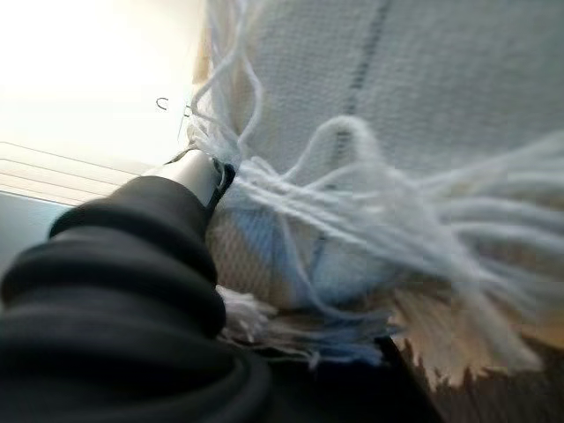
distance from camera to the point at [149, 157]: 1.5 metres
